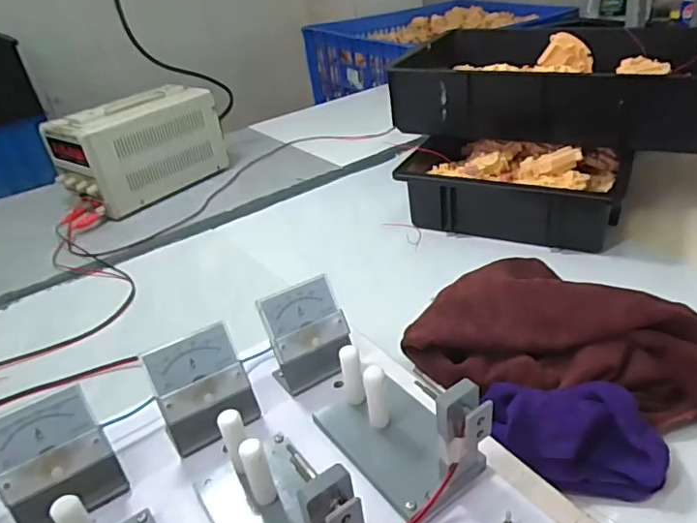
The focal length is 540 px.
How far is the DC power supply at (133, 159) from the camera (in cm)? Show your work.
Opposite edges: (58, 176), (220, 127)
True size ≈ 28.4 cm
Size in the image = √((220 − 58)² + (176 − 127)²) = 169 px
Depth = focal length × true size / size in the image = 540 × 28.4 / 169 = 90.7 cm
